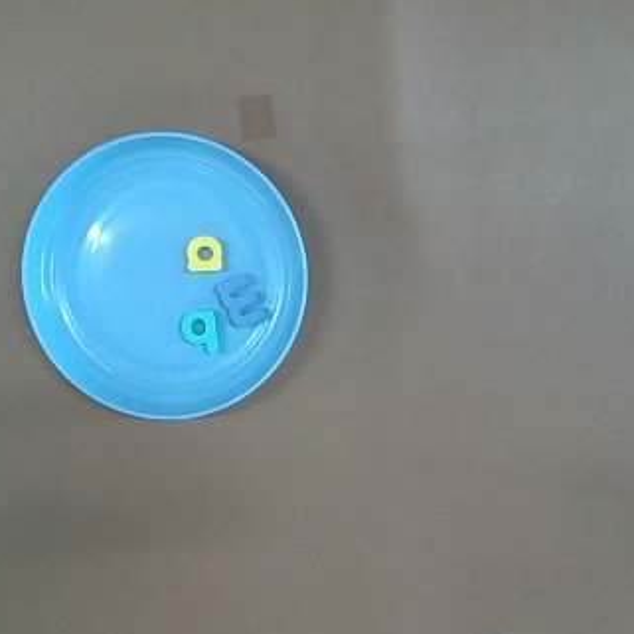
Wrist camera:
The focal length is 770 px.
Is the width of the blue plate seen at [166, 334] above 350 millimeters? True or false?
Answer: false
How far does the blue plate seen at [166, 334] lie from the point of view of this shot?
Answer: Approximately 552 millimeters.
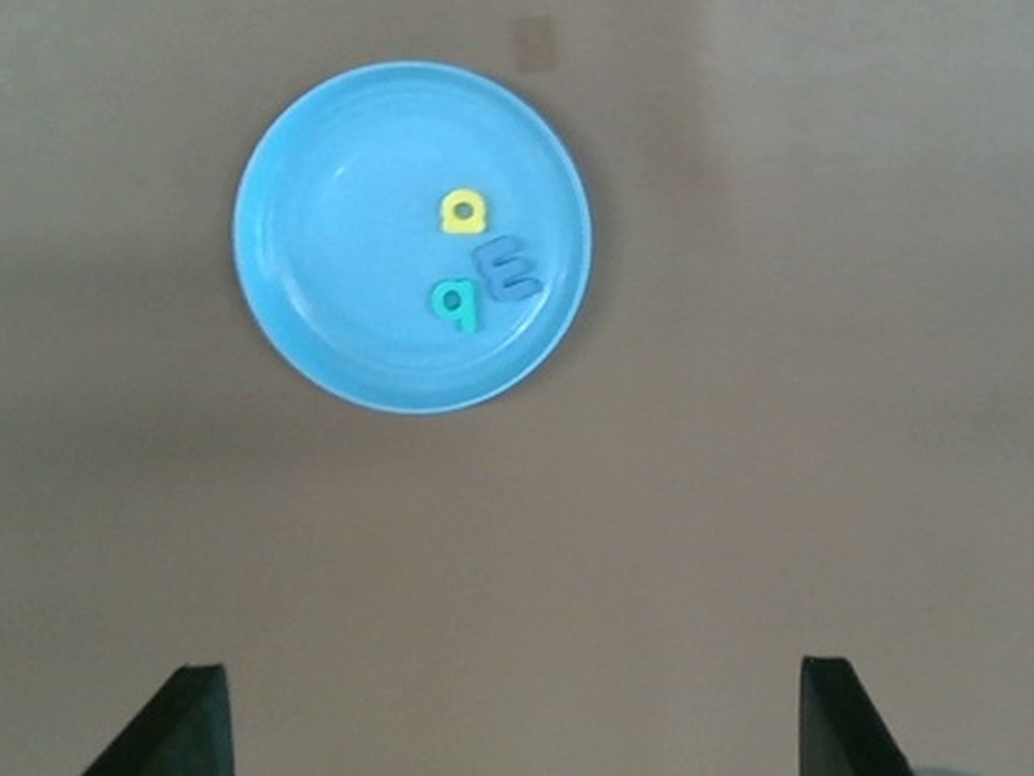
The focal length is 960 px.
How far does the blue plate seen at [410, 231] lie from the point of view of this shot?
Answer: Approximately 553 millimeters.
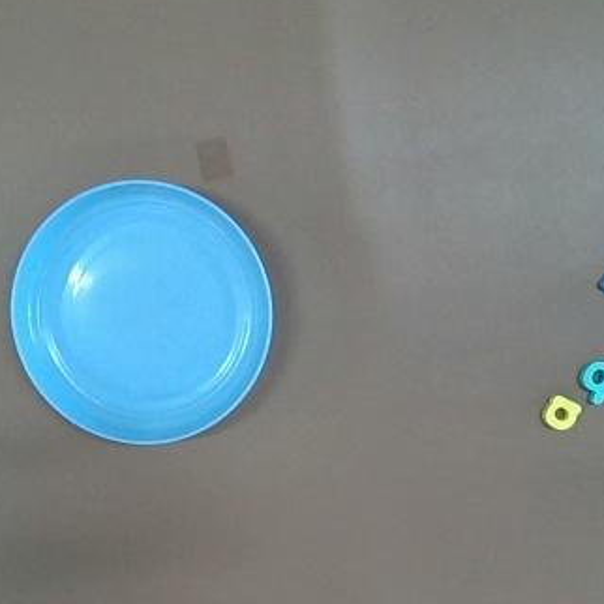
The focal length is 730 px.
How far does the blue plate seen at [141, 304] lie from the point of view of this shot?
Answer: Approximately 562 millimeters.
